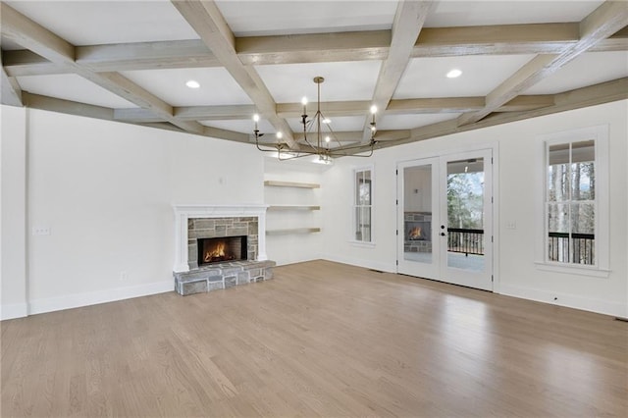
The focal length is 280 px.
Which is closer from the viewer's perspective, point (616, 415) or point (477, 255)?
point (616, 415)

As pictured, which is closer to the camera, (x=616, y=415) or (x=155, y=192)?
(x=616, y=415)

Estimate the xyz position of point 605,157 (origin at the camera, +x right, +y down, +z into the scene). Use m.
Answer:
(3.75, -0.66, 3.62)

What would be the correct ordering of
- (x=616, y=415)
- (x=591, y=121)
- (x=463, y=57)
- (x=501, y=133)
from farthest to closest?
1. (x=501, y=133)
2. (x=591, y=121)
3. (x=463, y=57)
4. (x=616, y=415)

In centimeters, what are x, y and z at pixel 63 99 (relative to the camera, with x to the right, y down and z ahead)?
(-351, -153, 394)

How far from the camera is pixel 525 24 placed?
2.36 m

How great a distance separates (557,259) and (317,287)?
3.62 m

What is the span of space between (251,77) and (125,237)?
10.7ft

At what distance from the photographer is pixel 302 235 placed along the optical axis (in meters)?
7.35

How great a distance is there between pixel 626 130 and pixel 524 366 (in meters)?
3.26

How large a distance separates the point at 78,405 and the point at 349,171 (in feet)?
20.1

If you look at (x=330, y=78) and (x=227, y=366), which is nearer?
(x=227, y=366)

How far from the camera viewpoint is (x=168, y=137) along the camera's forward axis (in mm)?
4840

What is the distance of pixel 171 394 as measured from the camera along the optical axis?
2102 mm

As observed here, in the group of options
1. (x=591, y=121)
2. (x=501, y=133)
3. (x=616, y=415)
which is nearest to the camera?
(x=616, y=415)

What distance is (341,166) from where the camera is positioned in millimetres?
7258

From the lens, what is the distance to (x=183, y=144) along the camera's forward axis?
5.01 metres

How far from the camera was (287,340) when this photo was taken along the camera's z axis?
2951mm

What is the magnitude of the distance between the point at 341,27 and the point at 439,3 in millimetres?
760

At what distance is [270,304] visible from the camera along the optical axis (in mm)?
4082

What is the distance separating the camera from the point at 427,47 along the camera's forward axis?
2422 millimetres

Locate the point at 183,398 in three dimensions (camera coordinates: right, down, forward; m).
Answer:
(-0.95, 1.39, 2.06)

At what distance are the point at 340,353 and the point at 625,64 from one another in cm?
434
